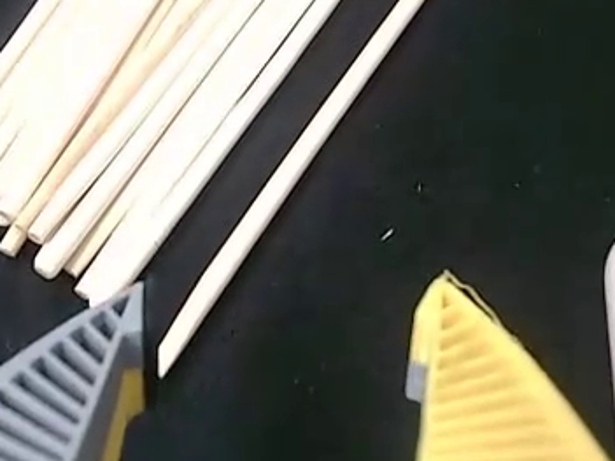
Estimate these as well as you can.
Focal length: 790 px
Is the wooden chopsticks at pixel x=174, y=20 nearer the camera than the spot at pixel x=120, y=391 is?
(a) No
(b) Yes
(a) No
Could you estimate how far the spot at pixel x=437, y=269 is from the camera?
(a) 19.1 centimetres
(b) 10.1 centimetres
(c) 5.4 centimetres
(a) 19.1 centimetres
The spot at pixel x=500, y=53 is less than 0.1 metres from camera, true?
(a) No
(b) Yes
(a) No
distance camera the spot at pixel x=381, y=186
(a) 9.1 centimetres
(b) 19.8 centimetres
(b) 19.8 centimetres
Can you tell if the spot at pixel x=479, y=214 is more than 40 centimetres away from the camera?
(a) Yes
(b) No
(b) No
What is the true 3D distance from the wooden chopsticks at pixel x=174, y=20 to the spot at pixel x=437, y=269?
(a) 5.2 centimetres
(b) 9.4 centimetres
(b) 9.4 centimetres
